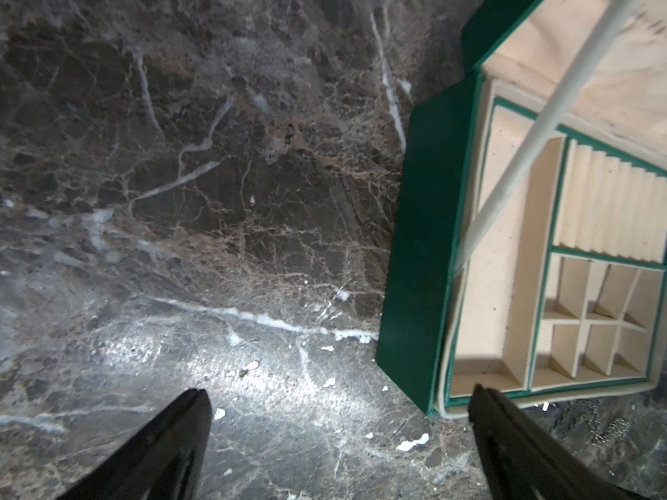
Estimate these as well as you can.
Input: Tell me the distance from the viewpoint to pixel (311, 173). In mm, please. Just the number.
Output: 172
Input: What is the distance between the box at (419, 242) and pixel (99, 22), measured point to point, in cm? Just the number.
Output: 19.1
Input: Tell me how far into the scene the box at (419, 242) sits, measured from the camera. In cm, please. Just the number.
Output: 17.0
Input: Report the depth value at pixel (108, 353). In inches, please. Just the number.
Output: 5.8
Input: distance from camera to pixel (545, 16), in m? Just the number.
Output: 0.128
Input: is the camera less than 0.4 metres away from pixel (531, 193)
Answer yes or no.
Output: Yes
